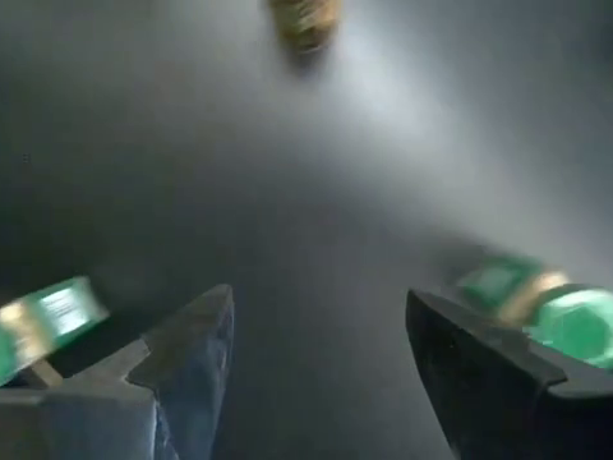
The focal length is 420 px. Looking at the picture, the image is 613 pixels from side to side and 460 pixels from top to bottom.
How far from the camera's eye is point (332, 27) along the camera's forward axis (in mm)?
283

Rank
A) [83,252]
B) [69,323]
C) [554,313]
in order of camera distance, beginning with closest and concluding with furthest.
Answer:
[554,313] < [69,323] < [83,252]

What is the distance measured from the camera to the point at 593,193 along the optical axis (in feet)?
1.02

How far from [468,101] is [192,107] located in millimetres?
205

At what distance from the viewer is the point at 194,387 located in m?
0.07

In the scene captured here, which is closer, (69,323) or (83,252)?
(69,323)

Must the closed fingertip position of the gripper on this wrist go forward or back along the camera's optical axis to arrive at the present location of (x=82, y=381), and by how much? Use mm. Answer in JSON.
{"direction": "back", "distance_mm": 52}

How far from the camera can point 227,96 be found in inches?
12.36

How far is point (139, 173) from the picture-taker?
1.059ft

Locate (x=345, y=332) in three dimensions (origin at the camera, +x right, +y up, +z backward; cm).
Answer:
(3.0, -8.1, -32.9)

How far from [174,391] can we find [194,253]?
0.899ft

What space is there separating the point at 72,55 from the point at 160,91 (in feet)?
0.26

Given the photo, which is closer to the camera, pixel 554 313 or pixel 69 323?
pixel 554 313

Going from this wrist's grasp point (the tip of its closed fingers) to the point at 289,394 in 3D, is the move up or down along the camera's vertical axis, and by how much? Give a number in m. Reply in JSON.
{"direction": "down", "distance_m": 0.115}

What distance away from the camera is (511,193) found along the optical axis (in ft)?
1.03

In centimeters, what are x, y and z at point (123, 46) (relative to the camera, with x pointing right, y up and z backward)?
(-14.3, 14.3, -31.3)

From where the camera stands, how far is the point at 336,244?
1.058ft

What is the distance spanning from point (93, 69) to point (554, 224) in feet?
1.22

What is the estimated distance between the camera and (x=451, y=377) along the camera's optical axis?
0.278ft

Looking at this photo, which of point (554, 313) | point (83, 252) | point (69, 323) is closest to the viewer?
point (554, 313)

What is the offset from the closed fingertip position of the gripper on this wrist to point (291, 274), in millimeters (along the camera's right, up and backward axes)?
(-16, -15, -217)

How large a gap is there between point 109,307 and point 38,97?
17.9 centimetres

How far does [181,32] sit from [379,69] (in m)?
0.15

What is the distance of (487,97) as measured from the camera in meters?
0.31

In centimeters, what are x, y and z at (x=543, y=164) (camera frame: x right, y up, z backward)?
(17.1, 4.8, -31.0)

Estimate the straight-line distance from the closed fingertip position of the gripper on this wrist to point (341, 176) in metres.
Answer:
0.22
